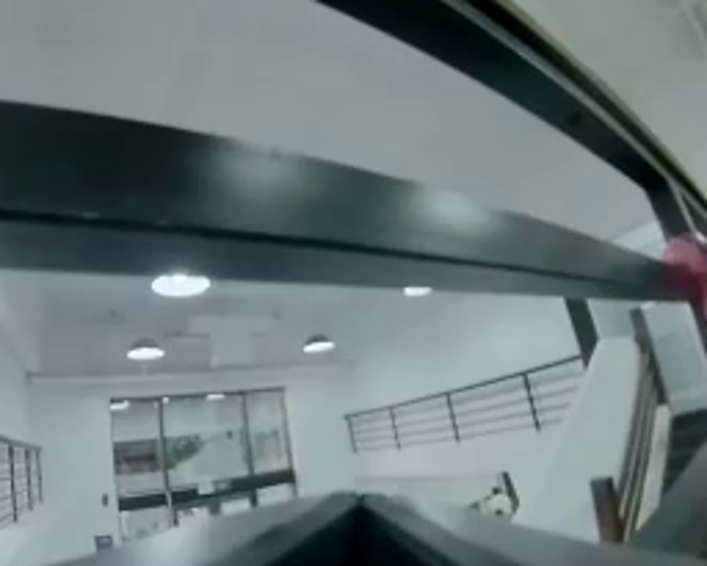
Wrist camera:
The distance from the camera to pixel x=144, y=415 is 6.19m.
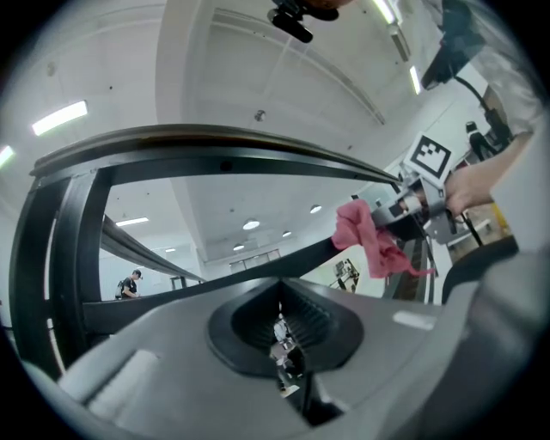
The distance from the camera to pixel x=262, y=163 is 0.23m.
